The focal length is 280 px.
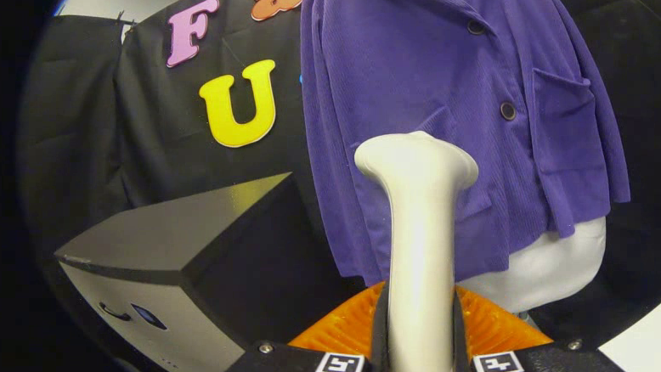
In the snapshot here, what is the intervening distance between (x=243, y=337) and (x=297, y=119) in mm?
797

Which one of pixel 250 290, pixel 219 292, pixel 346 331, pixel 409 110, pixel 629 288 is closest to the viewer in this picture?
pixel 346 331

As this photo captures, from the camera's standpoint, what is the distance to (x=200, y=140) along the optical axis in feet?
3.038

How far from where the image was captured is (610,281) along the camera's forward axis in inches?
20.88

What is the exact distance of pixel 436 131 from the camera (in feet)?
0.927

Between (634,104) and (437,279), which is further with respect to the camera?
(634,104)

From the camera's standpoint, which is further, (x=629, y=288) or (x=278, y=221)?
(x=629, y=288)

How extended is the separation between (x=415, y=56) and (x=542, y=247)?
12.74 inches

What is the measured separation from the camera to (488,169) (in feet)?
0.877

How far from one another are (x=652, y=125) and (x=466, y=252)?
651 mm

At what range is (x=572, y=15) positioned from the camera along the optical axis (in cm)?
44.5

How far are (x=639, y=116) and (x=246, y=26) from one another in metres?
1.309

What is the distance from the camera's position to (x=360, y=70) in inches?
11.51

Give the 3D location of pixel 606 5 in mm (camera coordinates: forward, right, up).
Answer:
(290, 673, 566)

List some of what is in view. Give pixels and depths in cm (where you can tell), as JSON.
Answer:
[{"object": "orange ribbed disc", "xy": [342, 329], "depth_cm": 10.0}, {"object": "grey box", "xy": [172, 256]}]

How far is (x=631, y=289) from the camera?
0.422 meters

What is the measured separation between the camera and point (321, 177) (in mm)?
370

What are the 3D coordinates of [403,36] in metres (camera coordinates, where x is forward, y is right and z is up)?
(0.273, 0.073, 0.201)
